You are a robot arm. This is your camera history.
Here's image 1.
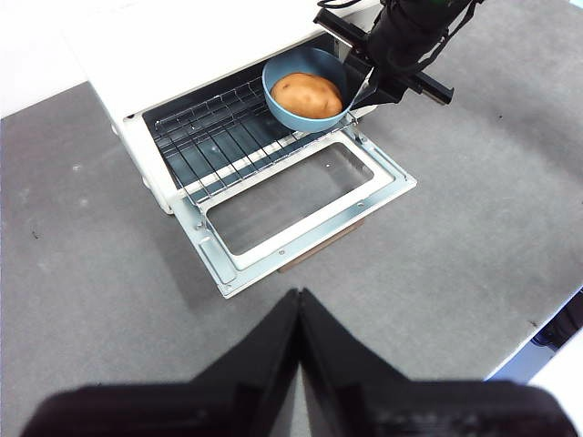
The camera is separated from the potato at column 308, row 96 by 50.4 cm.
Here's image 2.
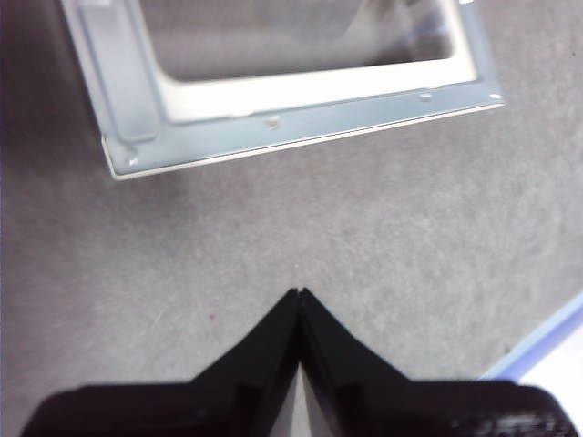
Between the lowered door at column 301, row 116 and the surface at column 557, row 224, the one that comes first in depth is the lowered door at column 301, row 116.
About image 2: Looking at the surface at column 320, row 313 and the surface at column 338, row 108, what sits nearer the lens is the surface at column 320, row 313.
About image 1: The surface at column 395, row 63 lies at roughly 44.8 cm from the camera.
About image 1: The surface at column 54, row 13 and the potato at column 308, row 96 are 45.5 cm apart.
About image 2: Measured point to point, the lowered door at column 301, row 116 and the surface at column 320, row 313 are 15.0 cm apart.
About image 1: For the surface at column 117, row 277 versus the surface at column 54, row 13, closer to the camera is the surface at column 117, row 277.
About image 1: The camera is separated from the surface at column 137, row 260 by 55.2 cm.
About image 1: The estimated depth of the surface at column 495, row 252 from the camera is 53.7 cm.
